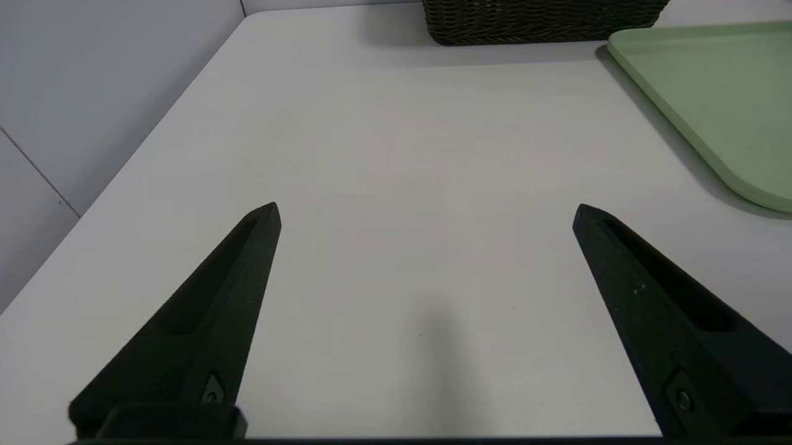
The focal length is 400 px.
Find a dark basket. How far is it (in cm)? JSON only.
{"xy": [468, 22], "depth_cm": 41.1}
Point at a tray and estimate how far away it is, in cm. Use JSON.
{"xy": [710, 72], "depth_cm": 35.4}
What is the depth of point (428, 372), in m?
0.183
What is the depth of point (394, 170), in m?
0.289
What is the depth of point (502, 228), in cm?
24.2
